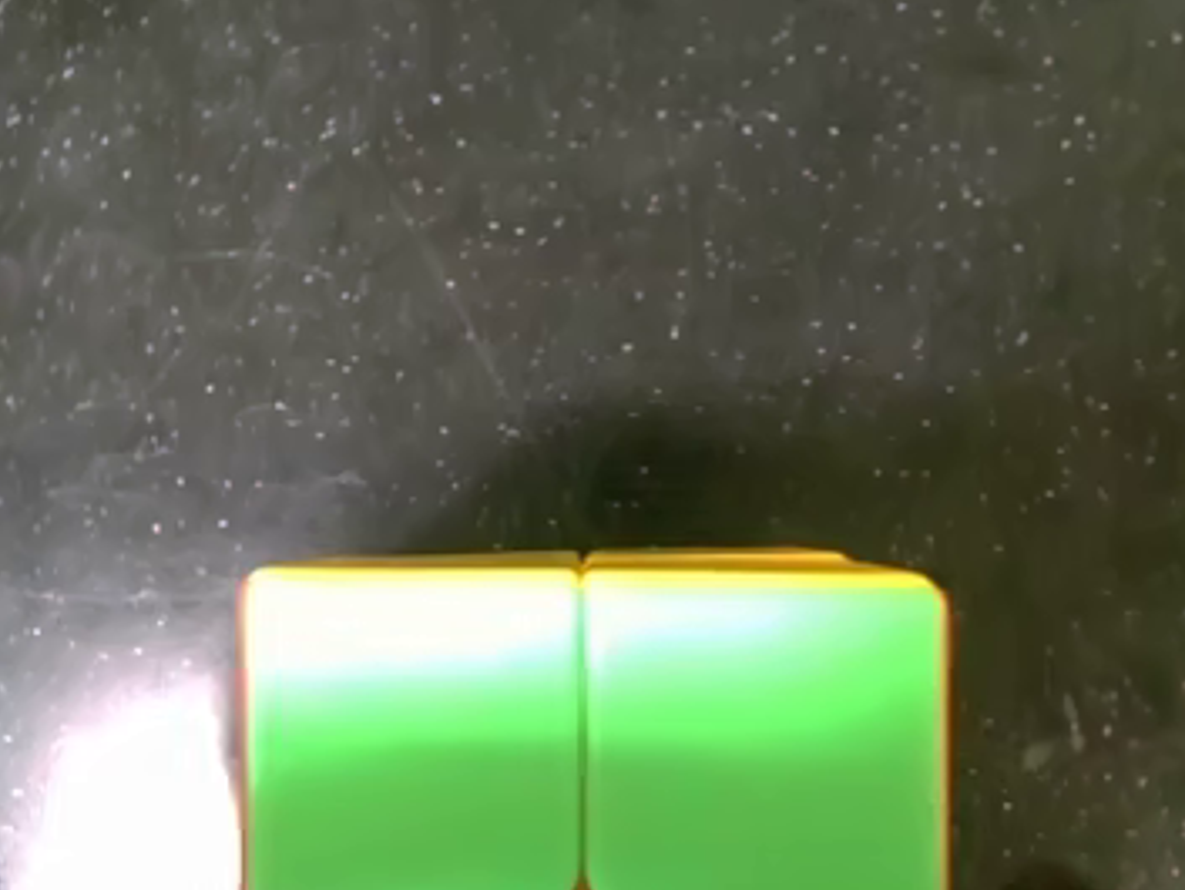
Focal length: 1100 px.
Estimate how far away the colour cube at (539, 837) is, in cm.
7.9
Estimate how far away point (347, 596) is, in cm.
8.0
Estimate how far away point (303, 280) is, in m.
0.133
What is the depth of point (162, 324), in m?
0.135
